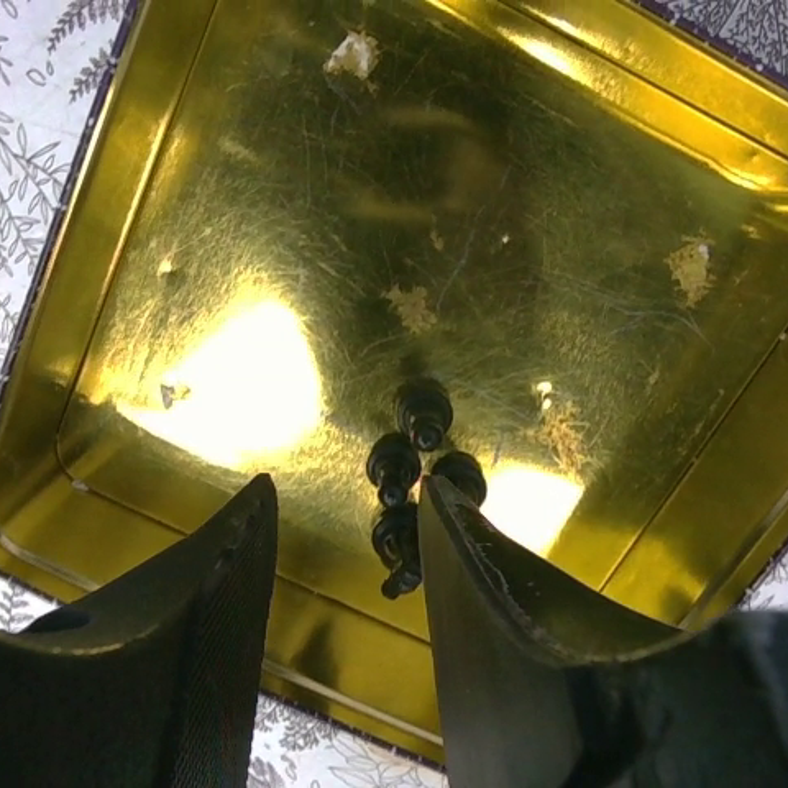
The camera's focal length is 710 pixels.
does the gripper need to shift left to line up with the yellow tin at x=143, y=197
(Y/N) Y
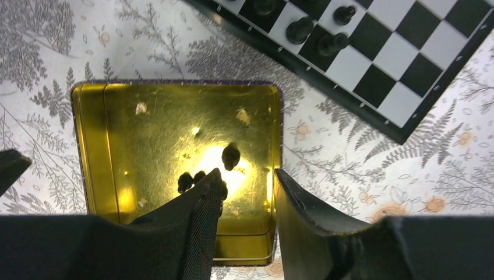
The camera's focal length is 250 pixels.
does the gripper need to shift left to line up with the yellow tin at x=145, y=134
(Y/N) Y
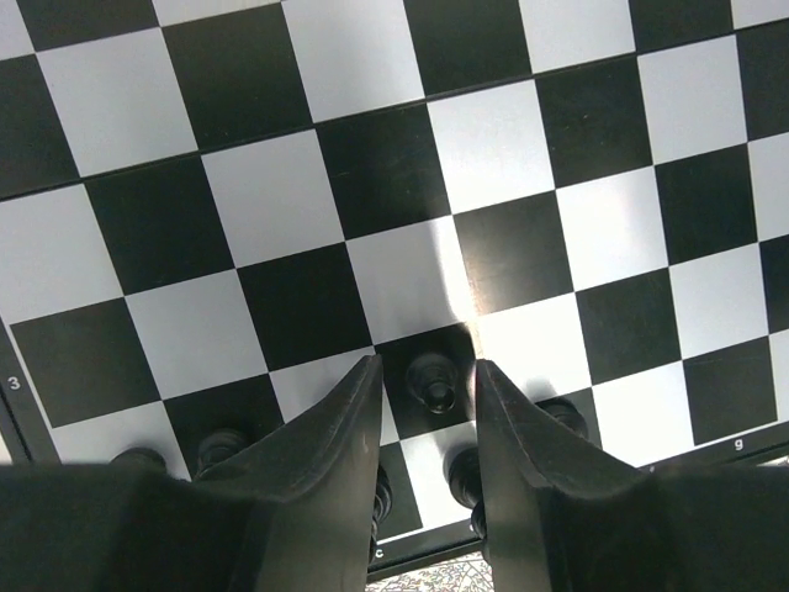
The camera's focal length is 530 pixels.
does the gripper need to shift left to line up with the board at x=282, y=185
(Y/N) Y
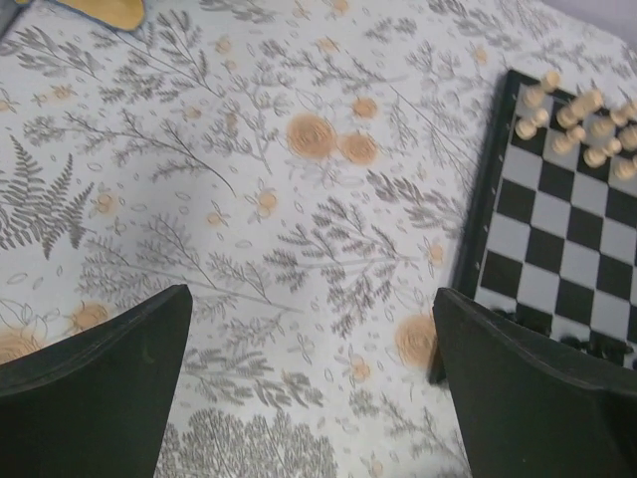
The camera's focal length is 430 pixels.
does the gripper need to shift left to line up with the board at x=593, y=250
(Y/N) N
